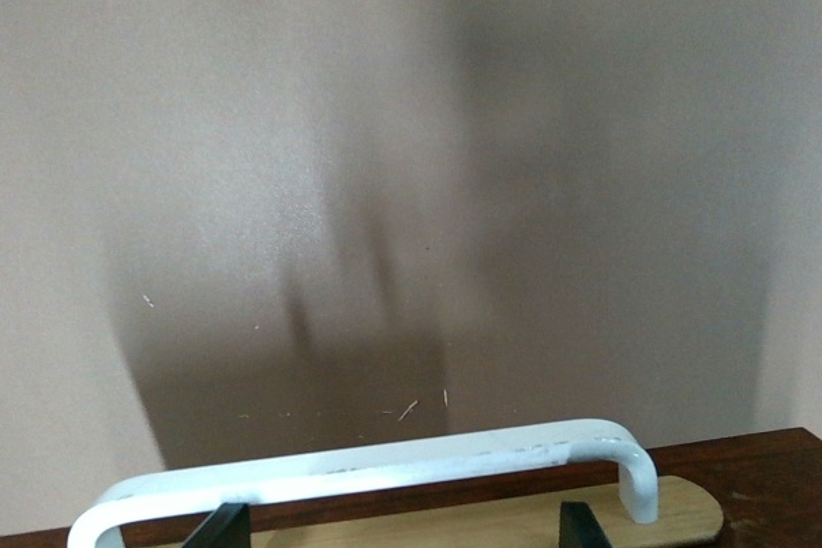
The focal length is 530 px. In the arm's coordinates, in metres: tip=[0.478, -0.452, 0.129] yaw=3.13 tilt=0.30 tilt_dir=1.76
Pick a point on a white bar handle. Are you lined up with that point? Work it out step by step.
White bar handle: at (286, 479)
Where the gripper would land: (405, 339)
Gap right in the image ≈ -0.033 m
Gap up in the image ≈ 0.022 m, ignoring height (the point only appears below the landing spot because of the viewpoint)
Image right, in the arm's axes = (cos(yaw), sin(yaw)) = (cos(3.13), sin(3.13)) = (-1.000, 0.012)
Image up, in the arm's axes = (-sin(yaw), cos(yaw)) = (-0.012, -1.000)
Move = gap right × image right + gap up × image up = -0.033 × (-1.000, 0.012) + 0.022 × (-0.012, -1.000) = (0.033, -0.022) m
Goal = tip + move = (0.478, -0.452) + (0.033, -0.022) = (0.511, -0.474) m
Distance to move = √(0.033² + (-0.022)²) = 0.040 m
Lined up (within 0.02 m)? 0.040 ≥ 0.02, so no
